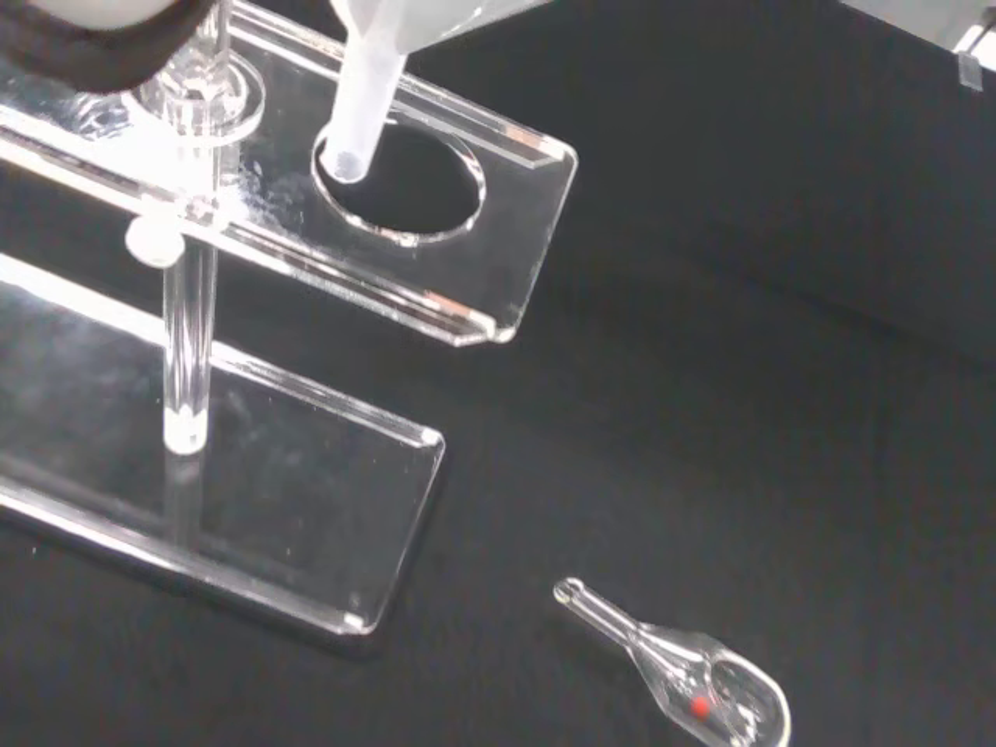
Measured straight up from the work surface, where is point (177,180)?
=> Its height is 0.181 m.
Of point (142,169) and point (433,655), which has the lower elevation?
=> It's point (433,655).
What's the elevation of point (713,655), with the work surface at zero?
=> Its height is 0.024 m.
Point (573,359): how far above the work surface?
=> Its height is 0.000 m.
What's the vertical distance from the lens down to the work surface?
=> The camera is at 0.361 m.
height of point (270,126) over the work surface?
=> Its height is 0.184 m.
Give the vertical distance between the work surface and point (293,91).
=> It's 0.185 m up.
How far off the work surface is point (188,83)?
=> Its height is 0.188 m.
